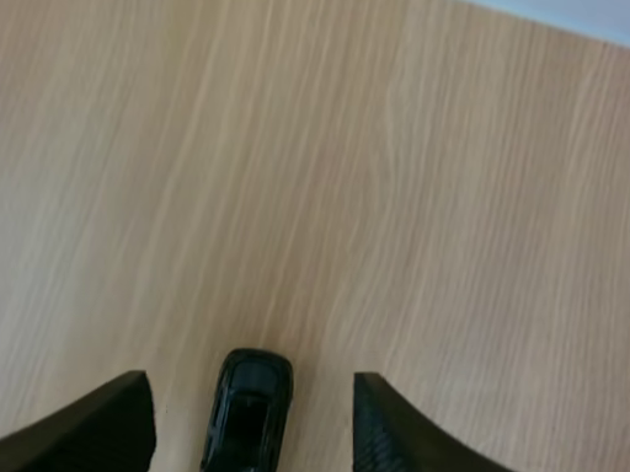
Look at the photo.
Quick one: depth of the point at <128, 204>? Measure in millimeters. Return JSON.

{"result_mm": 194}

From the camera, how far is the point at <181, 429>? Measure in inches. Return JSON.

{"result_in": 7.1}

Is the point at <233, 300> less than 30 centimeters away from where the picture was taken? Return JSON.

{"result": true}

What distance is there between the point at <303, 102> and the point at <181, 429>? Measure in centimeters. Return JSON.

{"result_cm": 14.3}

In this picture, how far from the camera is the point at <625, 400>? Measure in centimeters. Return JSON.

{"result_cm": 19.6}

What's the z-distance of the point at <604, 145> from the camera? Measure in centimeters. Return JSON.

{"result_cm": 21.4}

